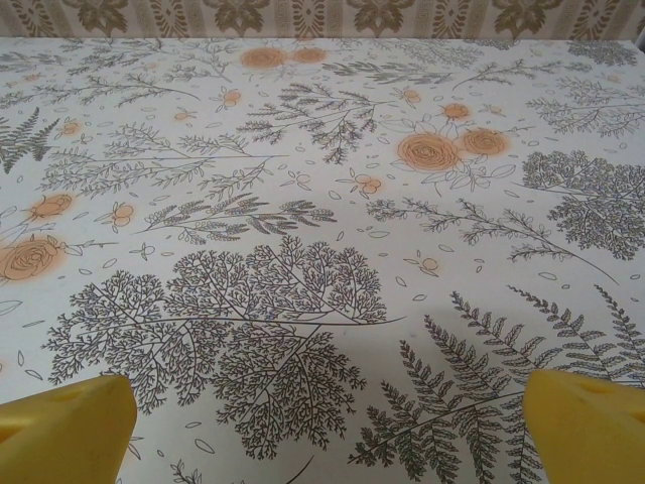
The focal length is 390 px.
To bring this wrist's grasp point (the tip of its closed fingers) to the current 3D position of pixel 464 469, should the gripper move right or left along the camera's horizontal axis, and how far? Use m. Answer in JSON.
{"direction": "right", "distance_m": 0.050}

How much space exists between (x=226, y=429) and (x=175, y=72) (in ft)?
0.966

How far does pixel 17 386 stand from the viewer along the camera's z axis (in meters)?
0.164

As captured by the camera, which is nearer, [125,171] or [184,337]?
[184,337]

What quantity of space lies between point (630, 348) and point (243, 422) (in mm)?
172

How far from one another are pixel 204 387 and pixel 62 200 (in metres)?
0.155

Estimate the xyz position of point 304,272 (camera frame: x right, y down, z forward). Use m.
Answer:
(-0.010, 0.016, 0.200)

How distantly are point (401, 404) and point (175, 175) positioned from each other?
0.188 metres

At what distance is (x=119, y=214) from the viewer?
227 millimetres

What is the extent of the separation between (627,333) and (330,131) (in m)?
0.205

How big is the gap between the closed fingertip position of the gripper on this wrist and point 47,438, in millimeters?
56

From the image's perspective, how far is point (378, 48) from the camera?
1.163 ft

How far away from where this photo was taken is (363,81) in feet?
1.046

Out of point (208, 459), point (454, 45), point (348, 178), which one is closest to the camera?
point (208, 459)

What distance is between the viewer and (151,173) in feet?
0.816

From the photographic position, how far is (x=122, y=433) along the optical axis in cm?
8.9

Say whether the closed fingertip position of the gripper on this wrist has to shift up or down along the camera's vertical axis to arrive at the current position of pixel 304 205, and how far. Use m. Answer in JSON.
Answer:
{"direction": "up", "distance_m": 0.057}

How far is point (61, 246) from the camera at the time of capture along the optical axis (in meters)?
0.212

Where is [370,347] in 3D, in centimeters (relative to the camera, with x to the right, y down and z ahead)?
(2.0, 4.7, 17.5)

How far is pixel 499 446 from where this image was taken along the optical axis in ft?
0.489

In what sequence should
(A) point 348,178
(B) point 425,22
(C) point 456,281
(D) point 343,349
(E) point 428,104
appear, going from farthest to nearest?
(B) point 425,22 > (E) point 428,104 > (A) point 348,178 > (C) point 456,281 > (D) point 343,349

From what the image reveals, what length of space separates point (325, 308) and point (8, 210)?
0.198 metres

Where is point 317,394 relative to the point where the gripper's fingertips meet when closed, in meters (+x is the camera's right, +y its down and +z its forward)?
(-0.004, 0.027, 0.068)

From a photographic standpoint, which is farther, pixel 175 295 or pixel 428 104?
pixel 428 104

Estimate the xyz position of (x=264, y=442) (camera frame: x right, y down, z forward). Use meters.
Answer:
(-0.023, 0.077, 0.150)

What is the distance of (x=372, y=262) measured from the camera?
0.204m
